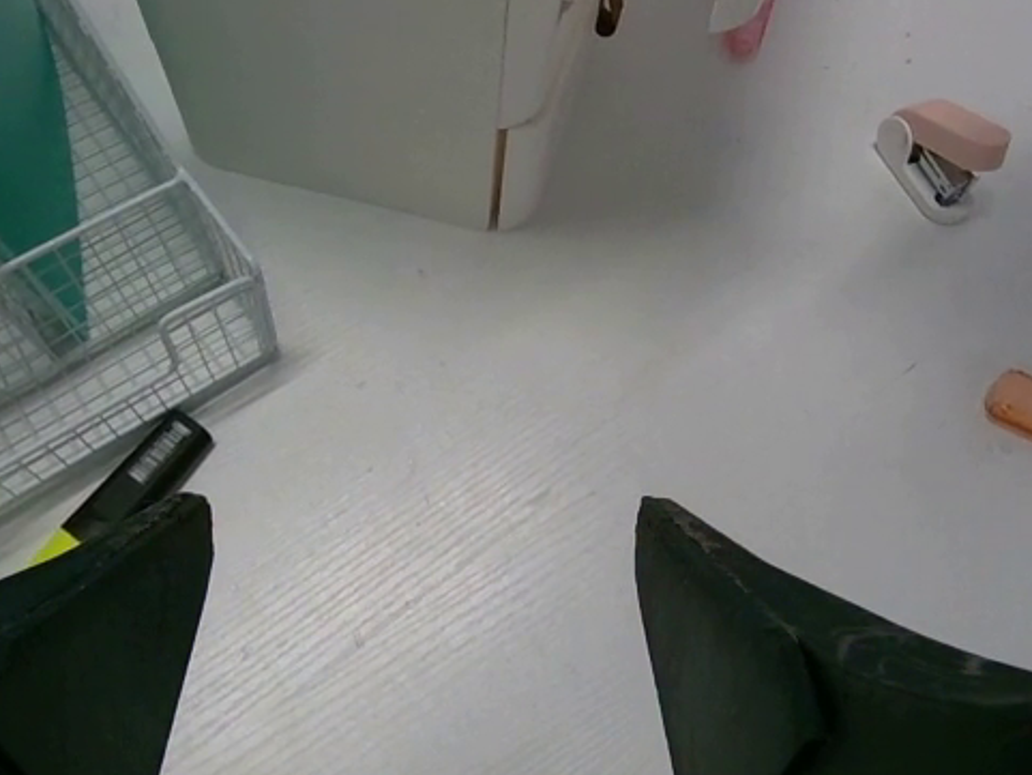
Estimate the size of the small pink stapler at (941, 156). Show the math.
Real span ≈ 5.6 cm
Edge pixels: (886, 120), (974, 178)
Apparent span = √((974 - 886)² + (178 - 120)²) = 105 px
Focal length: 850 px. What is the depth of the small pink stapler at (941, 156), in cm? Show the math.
Distance = focal length × real span / apparent span = 850 × 5.6 / 105 = 45.3 cm
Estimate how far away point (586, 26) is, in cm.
42.6
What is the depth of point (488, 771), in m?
0.34
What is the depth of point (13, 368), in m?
0.41
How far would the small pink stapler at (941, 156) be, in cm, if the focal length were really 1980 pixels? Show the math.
Distance = focal length × real span / apparent span = 1980 × 5.6 / 105 = 105.6 cm
